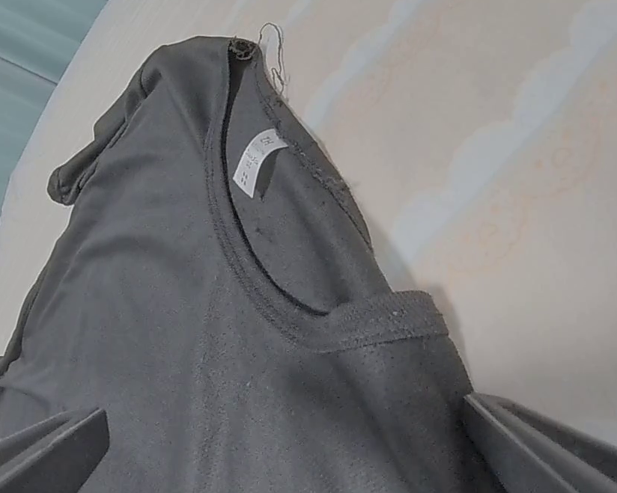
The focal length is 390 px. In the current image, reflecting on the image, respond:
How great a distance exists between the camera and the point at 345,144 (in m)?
0.15

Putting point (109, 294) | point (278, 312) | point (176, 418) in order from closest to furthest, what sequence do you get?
point (278, 312) < point (176, 418) < point (109, 294)

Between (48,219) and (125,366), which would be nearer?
(125,366)

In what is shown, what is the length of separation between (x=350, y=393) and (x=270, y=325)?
44 mm

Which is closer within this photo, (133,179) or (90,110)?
(133,179)

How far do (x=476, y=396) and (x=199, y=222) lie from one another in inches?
5.95

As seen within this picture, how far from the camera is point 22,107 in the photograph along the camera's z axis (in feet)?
4.53

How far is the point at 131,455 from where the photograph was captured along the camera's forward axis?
178mm

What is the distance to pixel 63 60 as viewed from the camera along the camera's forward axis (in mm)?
1314

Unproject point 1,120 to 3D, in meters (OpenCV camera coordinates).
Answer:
(-1.382, -0.558, 1.381)

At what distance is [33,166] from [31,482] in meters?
0.98

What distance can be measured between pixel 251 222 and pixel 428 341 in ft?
0.32

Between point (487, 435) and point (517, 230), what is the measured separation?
2.04 inches

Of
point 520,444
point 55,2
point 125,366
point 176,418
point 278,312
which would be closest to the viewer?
point 520,444

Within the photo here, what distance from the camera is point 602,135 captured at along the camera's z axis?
0.09 metres

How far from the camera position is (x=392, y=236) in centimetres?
12.4

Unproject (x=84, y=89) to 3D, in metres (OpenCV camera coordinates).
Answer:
(-0.406, -0.284, 0.602)

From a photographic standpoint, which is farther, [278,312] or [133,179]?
[133,179]

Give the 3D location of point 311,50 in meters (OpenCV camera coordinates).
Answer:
(0.003, -0.097, 0.178)

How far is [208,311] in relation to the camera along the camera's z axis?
0.17 meters

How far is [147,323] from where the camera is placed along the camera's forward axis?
0.21 metres

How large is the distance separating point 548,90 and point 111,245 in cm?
27.9

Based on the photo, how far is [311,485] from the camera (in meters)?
0.11
